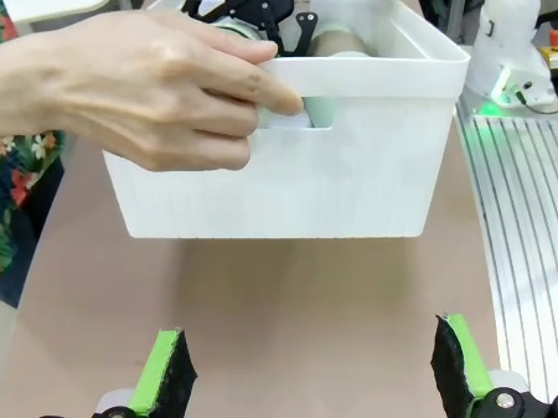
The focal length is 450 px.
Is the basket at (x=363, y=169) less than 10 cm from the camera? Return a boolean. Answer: False
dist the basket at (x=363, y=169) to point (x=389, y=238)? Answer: 241 mm.
